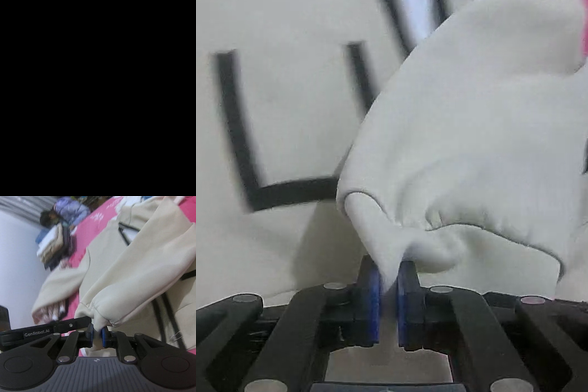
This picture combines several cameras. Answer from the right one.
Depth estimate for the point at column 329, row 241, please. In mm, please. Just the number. 260
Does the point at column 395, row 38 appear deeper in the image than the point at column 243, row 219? Yes
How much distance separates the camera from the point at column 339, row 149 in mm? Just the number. 283
